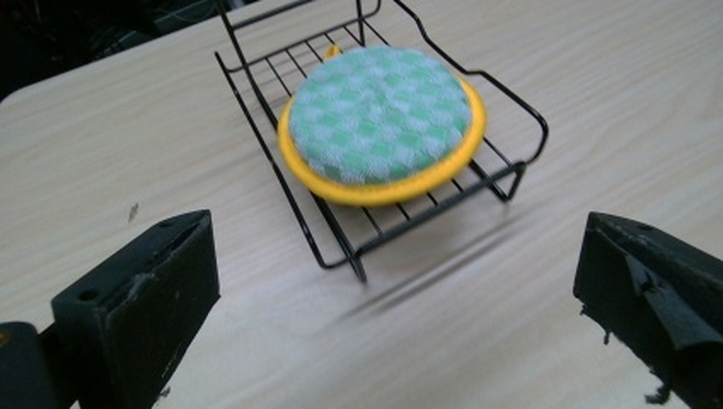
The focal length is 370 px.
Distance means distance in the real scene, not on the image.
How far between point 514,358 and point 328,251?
121 millimetres

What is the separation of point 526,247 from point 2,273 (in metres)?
0.349

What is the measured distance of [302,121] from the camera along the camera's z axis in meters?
0.210

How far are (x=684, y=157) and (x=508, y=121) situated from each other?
11.4 cm

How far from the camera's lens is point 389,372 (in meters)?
0.195

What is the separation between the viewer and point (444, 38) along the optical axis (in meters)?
0.336

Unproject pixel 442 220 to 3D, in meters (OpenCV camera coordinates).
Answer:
(0.052, 0.010, 0.239)

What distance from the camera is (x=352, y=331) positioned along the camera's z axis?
20.8cm

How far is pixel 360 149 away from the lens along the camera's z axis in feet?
0.636

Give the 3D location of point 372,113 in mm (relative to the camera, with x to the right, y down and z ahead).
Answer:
(6, -51, 205)

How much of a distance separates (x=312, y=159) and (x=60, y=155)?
25.4 centimetres

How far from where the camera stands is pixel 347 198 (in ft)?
0.646

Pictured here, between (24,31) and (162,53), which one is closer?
(162,53)

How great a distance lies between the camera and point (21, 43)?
4.467 ft

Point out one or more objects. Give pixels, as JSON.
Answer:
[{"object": "wire rack", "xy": [393, 234]}]

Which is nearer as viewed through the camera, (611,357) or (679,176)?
(611,357)

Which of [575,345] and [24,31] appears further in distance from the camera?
[24,31]

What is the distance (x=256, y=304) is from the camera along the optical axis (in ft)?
0.731
